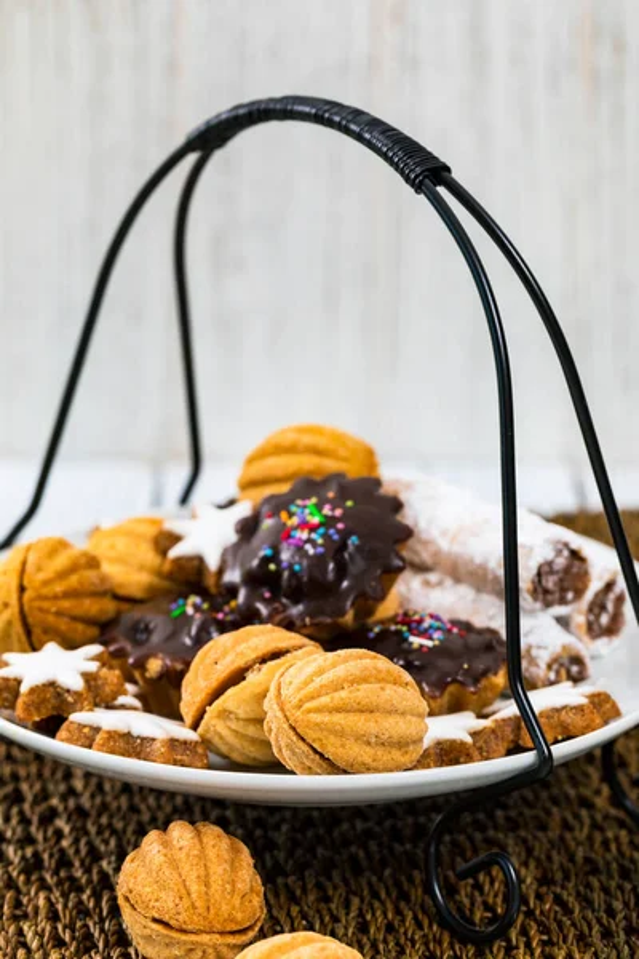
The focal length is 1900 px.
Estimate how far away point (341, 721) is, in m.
0.478
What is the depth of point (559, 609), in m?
0.591
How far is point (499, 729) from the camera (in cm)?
51.7
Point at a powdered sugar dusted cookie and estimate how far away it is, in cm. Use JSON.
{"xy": [134, 737], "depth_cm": 50.9}
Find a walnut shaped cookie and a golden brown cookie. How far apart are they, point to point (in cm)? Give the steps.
Walnut shaped cookie: at (238, 689), depth: about 50.5 cm
Golden brown cookie: at (345, 715), depth: about 47.9 cm
Difference in the image plane: about 2.8 cm
Depth difference = 50.5 - 47.9 = 2.6 cm
Distance = sqrt(difference in the image plane^2 + depth difference^2) = sqrt(2.8^2 + 2.6^2) = 3.8 cm
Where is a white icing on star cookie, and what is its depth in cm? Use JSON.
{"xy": [136, 724], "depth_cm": 51.1}
